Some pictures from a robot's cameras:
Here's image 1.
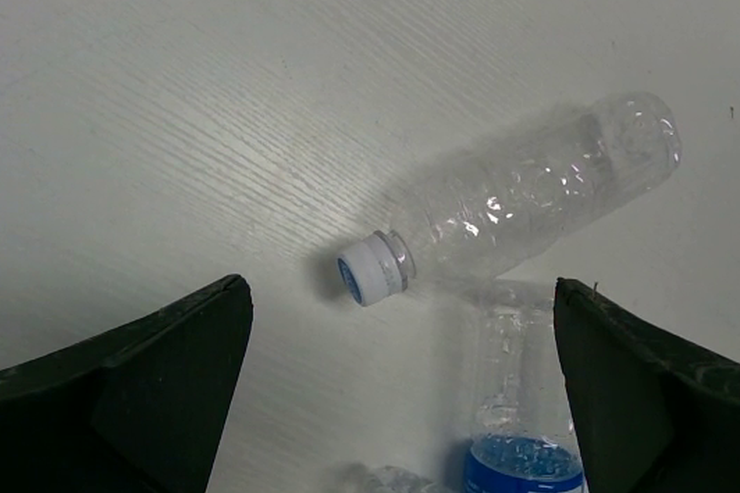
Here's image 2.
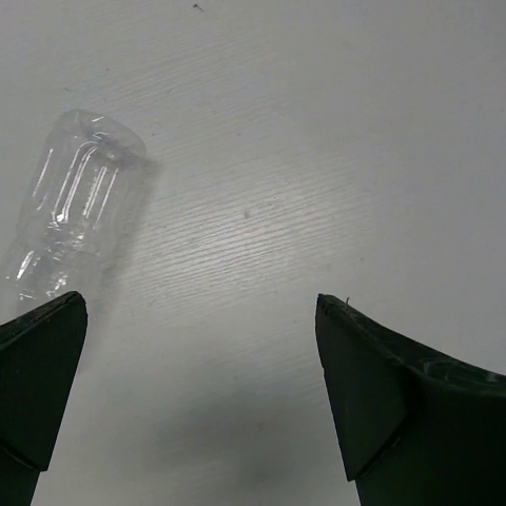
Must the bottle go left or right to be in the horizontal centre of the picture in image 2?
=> right
